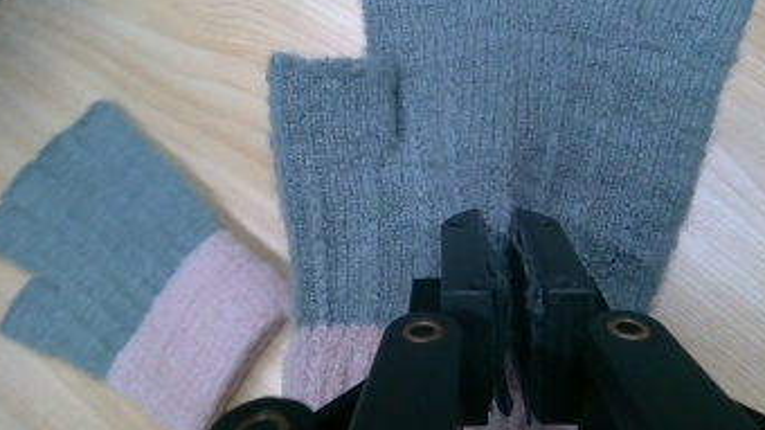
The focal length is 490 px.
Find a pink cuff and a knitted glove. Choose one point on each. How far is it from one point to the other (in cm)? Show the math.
Pink cuff: pixel (217, 311), depth ≈ 21.4 cm
Knitted glove: pixel (149, 300), depth ≈ 21.6 cm
Offset across the image ≈ 3.2 cm
Depth offset = 21.6 − 21.4 = 0.2 cm
Straight-line distance = √(offset across the image² + depth offset²) = √(3.2² + 0.2²) = 3.2 cm
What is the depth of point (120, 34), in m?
0.255
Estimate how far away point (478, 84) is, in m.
0.113
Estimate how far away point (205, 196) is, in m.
0.237
